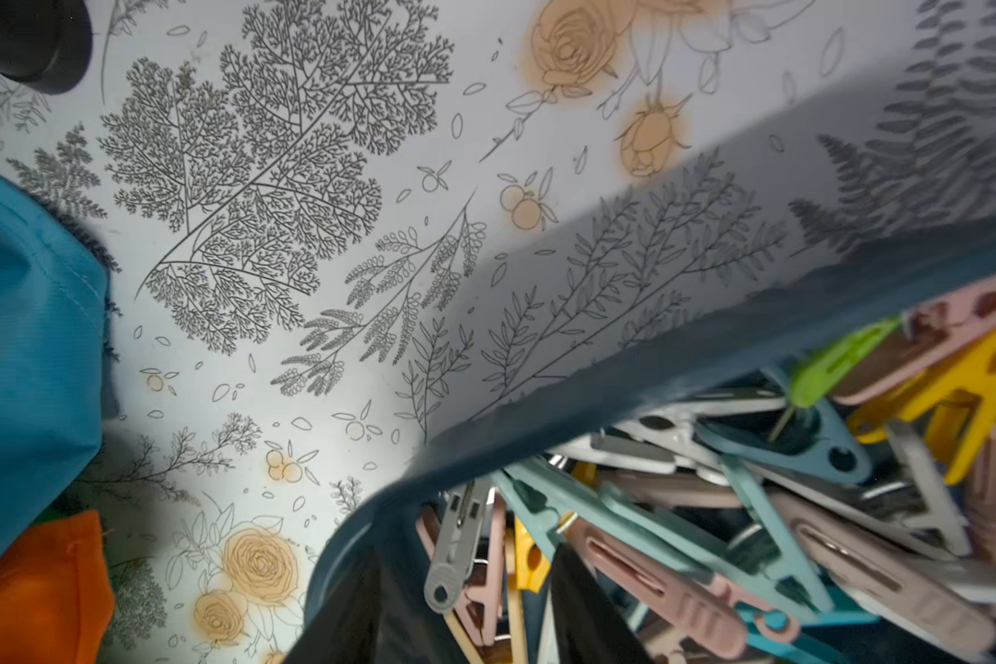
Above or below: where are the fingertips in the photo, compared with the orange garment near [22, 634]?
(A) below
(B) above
(B)
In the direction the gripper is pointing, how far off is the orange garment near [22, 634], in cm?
1.0 centimeters
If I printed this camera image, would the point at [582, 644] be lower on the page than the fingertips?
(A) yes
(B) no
(A)
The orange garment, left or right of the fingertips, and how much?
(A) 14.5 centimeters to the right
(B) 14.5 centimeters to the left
(B)
